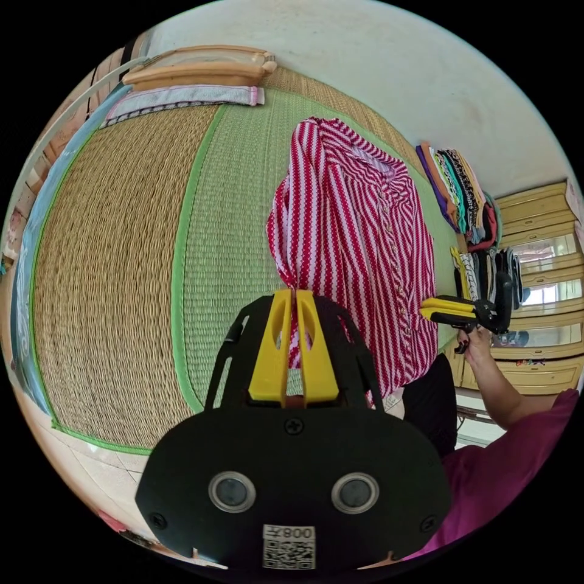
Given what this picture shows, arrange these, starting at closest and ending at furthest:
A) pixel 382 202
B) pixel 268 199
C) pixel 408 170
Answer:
pixel 268 199 < pixel 382 202 < pixel 408 170

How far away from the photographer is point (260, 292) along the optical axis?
27.0 cm

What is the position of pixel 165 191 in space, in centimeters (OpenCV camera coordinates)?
(-21.9, -17.9, 20.7)

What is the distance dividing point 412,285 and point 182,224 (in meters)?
0.61

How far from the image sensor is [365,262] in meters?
0.38

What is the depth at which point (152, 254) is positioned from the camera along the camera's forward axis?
0.20m

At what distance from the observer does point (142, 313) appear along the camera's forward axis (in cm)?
19.0

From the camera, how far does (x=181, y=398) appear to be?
0.20 metres

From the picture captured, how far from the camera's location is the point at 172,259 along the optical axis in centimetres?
21.7

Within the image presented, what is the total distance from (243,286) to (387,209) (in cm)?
49.7

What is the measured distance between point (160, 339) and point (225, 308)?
0.11m

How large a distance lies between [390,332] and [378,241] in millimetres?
241

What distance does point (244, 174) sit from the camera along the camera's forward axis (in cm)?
26.7

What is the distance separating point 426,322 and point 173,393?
701mm

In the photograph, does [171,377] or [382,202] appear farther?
[382,202]

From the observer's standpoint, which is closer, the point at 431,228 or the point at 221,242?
the point at 221,242

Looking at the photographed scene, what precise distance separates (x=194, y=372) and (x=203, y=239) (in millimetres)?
201

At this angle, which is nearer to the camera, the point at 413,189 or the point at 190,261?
the point at 190,261

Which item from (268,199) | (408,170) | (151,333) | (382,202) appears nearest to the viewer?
(151,333)

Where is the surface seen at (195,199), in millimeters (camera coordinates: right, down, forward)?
(-164, -163, 230)

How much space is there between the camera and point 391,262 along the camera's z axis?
1.419 ft

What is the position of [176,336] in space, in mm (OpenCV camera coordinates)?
(-170, 56, 210)

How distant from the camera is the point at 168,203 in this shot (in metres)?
0.21
